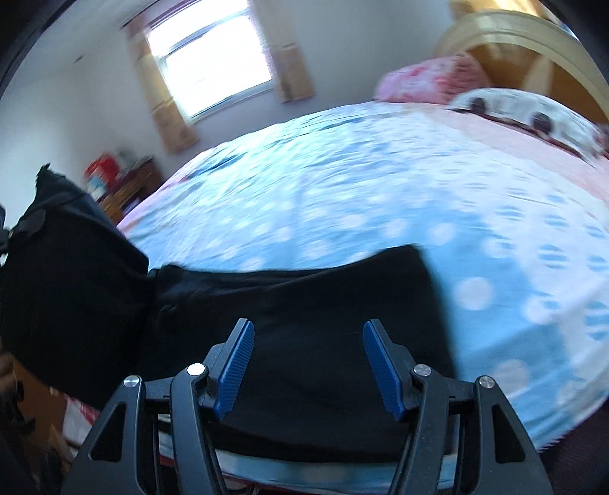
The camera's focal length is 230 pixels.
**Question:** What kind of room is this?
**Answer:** A bedroom.

**Question:** i need the depth for the point at <468, 227>
I need it in centimeters. Round it. Say it as you would aloud.
**Answer:** nineteen centimetres

**Question:** Say the depth of the black pants at <305, 305>. I need it in centimeters. Round it. Say it as you would aloud.
**Answer:** twenty centimetres

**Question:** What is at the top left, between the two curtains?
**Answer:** A bright window.

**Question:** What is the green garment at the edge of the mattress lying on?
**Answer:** The garment is black, and it's on a bed.

**Question:** Which has the larger distance to the camera, the point at <221, 290> or the wooden cabinet at <126, 187>?
**Answer:** the wooden cabinet at <126, 187>

**Question:** How far is the point at <391, 424> to the point at <289, 261> (centimeters)? Round it. Say it as you would aloud.
**Answer:** twenty centimetres

